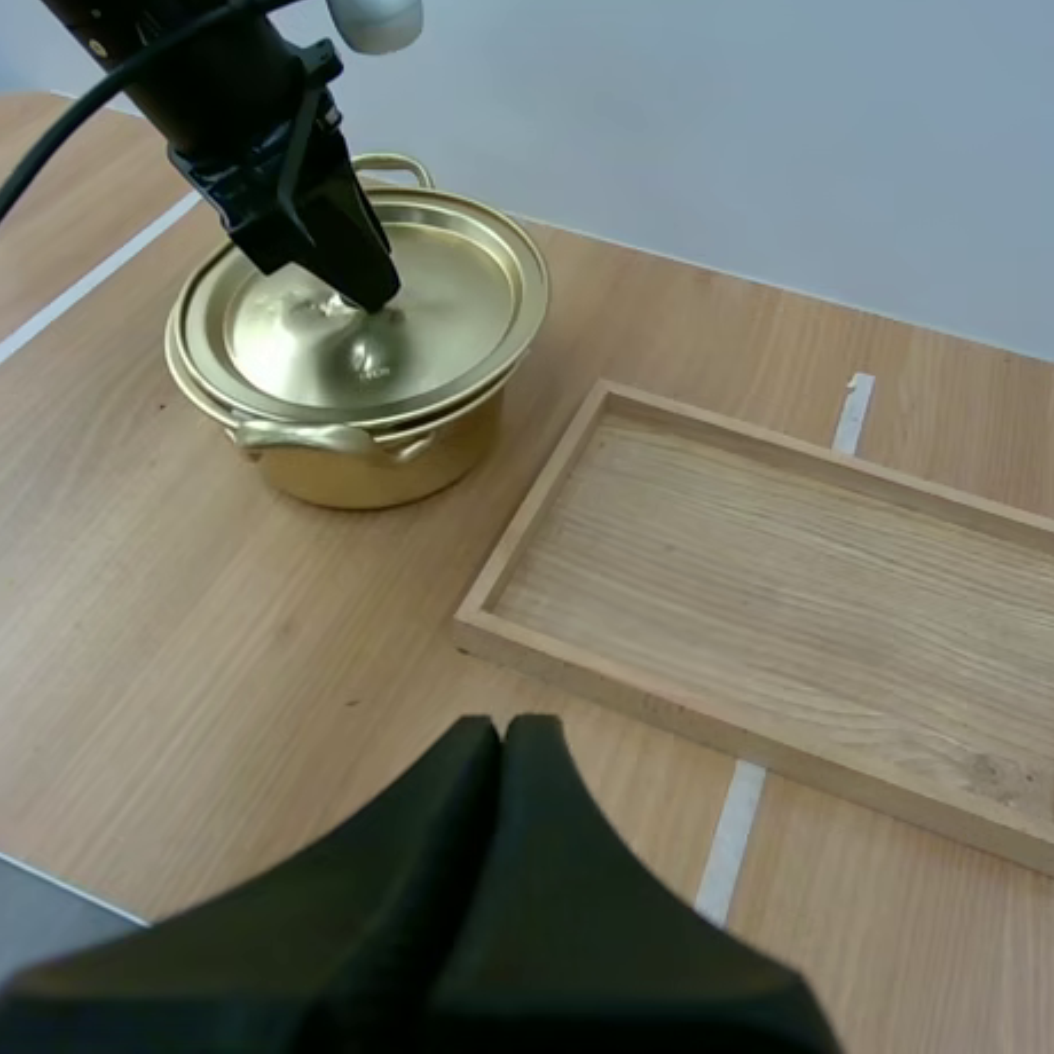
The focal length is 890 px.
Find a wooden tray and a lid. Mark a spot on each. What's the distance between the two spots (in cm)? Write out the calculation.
Wooden tray: pixel (871, 631), depth: about 38.8 cm
Lid: pixel (271, 344), depth: about 39.1 cm
Difference in the image plane: about 29.3 cm
Depth difference = 39.1 - 38.8 = 0.3 cm
Straight-line distance = sqrt(difference in the image plane^2 + depth difference^2) = sqrt(29.3^2 + 0.3^2) = 29.3 cm
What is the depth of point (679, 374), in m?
0.499
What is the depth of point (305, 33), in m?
0.535
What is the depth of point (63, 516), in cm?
41.5
